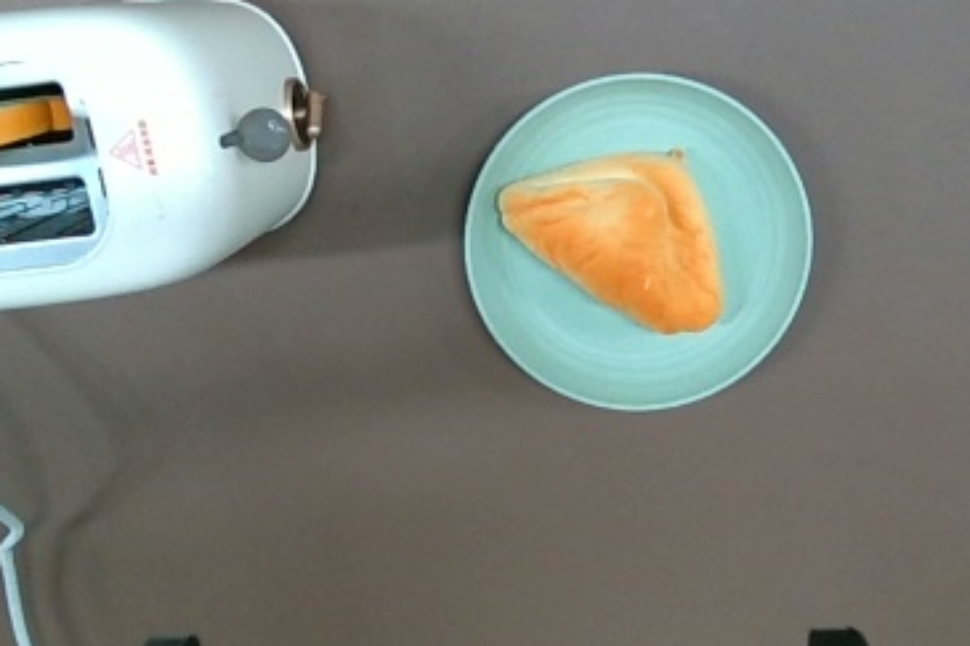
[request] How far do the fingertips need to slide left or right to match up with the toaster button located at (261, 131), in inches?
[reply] 5 left
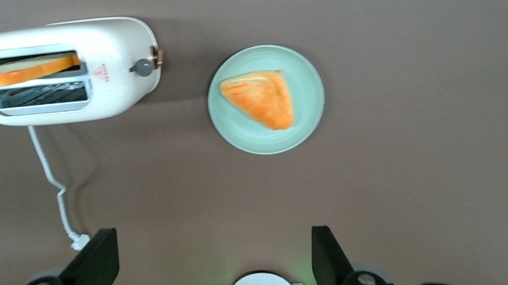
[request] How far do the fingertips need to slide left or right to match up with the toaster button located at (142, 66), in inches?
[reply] 5 left
